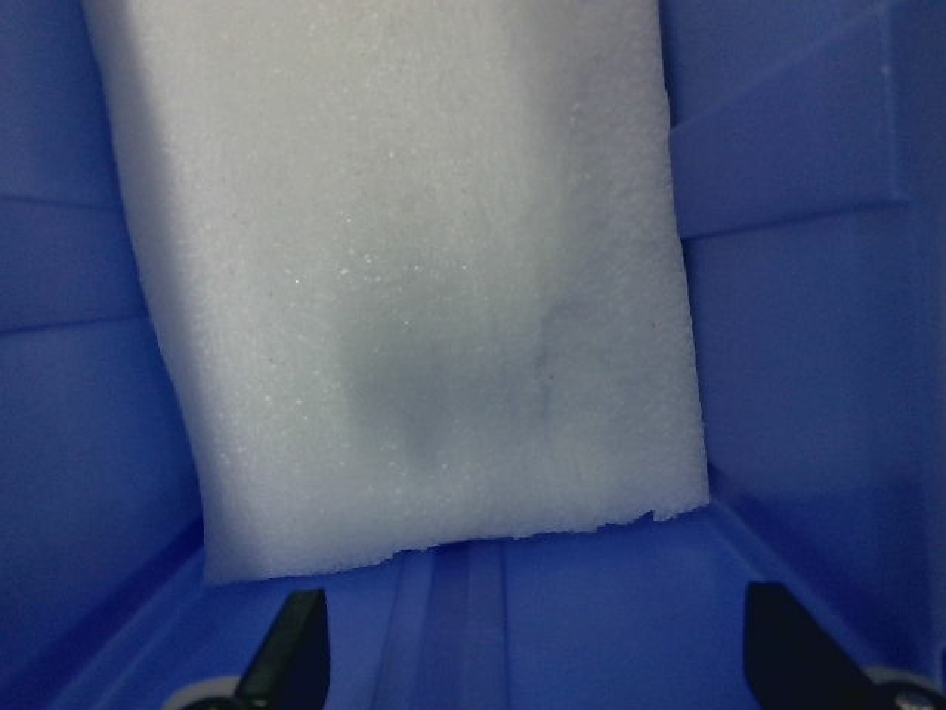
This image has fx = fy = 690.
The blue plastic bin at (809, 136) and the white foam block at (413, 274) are 11.8 centimetres apart.
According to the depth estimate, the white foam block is 21.2 centimetres from the camera.
